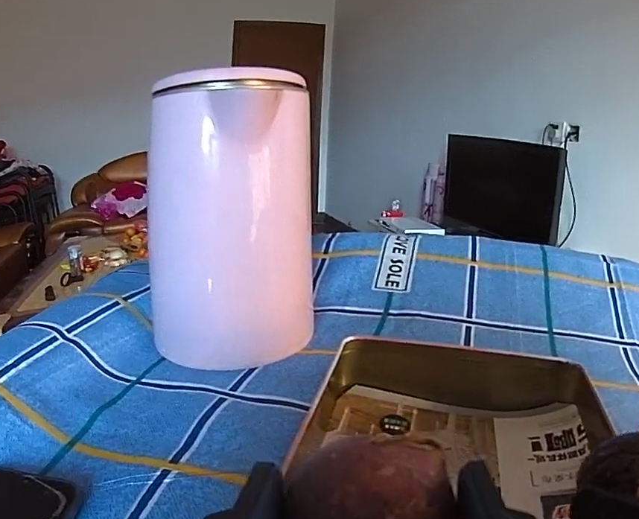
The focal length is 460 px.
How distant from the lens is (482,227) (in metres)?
1.974

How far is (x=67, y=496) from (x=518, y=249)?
1.507 ft

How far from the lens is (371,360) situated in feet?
0.908

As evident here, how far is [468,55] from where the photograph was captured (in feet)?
7.407

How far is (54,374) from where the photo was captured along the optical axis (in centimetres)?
27.8

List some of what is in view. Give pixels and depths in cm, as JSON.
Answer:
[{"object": "tall pale pink kettle", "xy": [230, 221], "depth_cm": 30.9}]

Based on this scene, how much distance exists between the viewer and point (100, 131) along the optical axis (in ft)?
12.144

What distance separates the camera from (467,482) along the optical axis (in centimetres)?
9.4

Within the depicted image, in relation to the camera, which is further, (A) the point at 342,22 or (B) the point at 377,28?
(A) the point at 342,22

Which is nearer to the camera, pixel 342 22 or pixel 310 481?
pixel 310 481

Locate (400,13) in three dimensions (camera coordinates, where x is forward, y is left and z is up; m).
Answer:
(2.925, -0.514, 1.811)

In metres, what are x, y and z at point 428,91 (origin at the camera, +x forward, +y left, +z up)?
(2.667, -0.642, 1.073)

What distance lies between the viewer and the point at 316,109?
4405 millimetres

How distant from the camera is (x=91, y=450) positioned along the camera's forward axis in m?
0.230

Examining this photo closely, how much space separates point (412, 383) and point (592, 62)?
70.55 inches

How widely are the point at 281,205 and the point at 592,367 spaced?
28.2 cm

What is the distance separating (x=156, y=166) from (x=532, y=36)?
205.5cm
